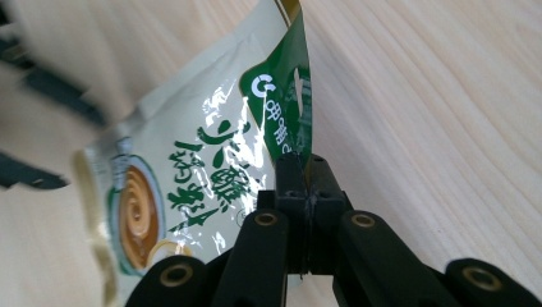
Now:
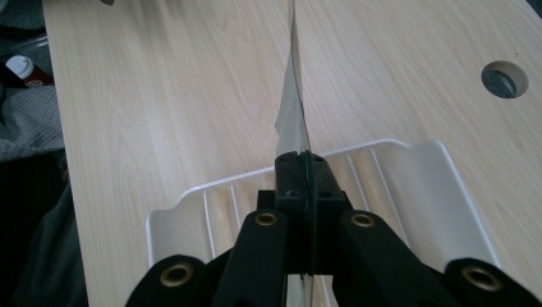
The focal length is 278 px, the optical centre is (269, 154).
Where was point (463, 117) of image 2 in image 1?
out of view
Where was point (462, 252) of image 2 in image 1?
out of view
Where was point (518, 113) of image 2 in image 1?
out of view
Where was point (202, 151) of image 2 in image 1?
out of view
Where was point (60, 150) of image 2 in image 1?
out of view
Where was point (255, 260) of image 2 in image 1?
on the gripper
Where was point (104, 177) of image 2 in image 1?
out of view
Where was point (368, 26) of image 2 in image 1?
out of view
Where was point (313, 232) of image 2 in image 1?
on the gripper
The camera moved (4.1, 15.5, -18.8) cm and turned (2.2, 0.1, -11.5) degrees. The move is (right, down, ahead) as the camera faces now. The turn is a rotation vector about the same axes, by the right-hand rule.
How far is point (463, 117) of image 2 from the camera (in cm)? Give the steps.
In image 1: out of view, so can't triangulate
Depth: about 31.0 cm
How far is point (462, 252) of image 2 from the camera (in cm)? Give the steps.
In image 1: out of view, so can't triangulate
Depth: about 21.7 cm
